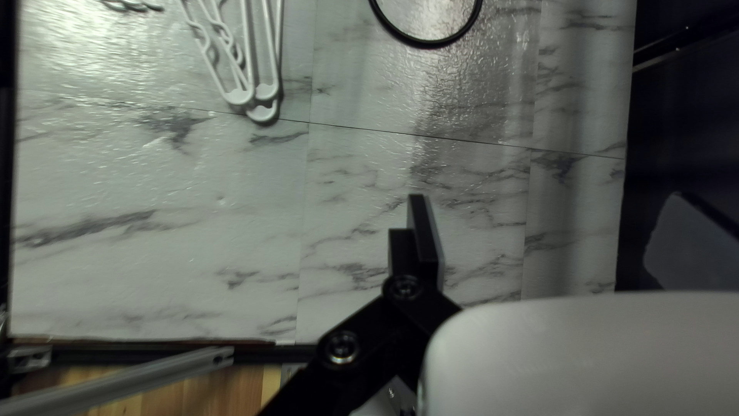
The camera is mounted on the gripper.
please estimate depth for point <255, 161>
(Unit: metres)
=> The camera is 0.454 metres from point <255, 161>.
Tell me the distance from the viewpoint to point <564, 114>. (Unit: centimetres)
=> About 56.9 centimetres.
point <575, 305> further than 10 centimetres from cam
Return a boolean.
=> false
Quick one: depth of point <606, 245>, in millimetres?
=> The camera is 595 millimetres from point <606, 245>.
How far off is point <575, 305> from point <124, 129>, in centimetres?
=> I get 45.8 centimetres.
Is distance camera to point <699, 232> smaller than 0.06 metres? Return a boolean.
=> false
